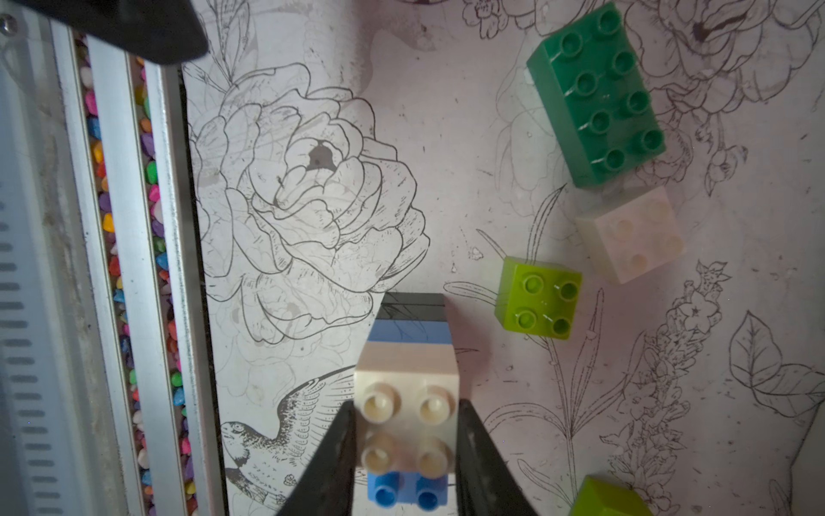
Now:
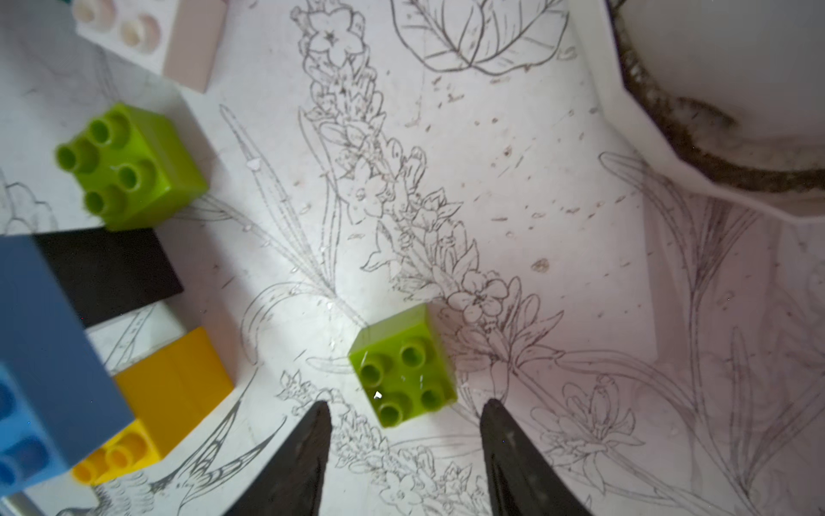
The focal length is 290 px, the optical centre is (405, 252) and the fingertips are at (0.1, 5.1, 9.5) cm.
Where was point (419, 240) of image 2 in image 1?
[645, 448]
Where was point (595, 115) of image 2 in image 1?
[787, 459]
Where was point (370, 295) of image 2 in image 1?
[591, 454]
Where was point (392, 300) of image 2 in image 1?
[602, 467]
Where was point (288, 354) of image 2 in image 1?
[510, 448]
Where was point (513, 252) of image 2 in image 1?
[689, 491]
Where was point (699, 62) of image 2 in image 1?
out of view
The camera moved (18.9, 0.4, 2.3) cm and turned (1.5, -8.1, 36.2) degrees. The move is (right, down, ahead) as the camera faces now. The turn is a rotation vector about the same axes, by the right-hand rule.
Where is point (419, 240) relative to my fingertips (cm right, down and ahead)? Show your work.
Match in image 1: (645, 448)
Lens distortion: small
Without the rotation = (645, 448) rotated by (-1.5, 8.1, -36.2) degrees = (817, 265)
Shift in x = 817 − 419 = 398 px
Pixels from centre = 817 − 405 = 412 px
Depth = (focal length × move right − pixels from centre × move ahead) ÷ shift = (290 × 18.9 − 412 × 2.3) ÷ 398 = (5481 − 947.6) ÷ 398 = 4533.4 ÷ 398 = 11.4 cm
Right of the camera = (x − centre x) × depth ÷ focal length = (419 − 405) × 11.4 ÷ 290 = 0.6 cm
Down from the camera = (y − centre y) × depth ÷ focal length = (240 − 252) × 11.4 ÷ 290 = -0.5 cm
From the fingertips = (right, down, depth) − fingertips = (0.6, -0.5, 11.4) − (0.1, 5.1, 9.5) = (0.5, -5.6, 1.9) cm
Would closing now pinch that exact spot? no
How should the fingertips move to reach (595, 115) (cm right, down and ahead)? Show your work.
Match in image 1: (787, 459)
Lens distortion: small
Without the rotation = (787, 459) rotated by (-1.5, 8.1, -36.2) degrees = (1004, 170)
Shift in x = 1004 − 595 = 409 px
Pixels from centre = 1004 − 405 = 599 px
Depth = (focal length × move right − pixels from centre × move ahead) ÷ shift = (290 × 18.9 − 599 × 2.3) ÷ 409 = (5481 − 1377.7) ÷ 409 = 4103.3 ÷ 409 = 10.0 cm
Right of the camera ≈ 6.6 cm
Down from the camera ≈ -4.4 cm
From the fingertips = (right, down, depth) − fingertips = (6.6, -4.4, 10.0) − (0.1, 5.1, 9.5) = (6.5, -9.5, 0.5) cm
Would closing now pinch that exact spot? no
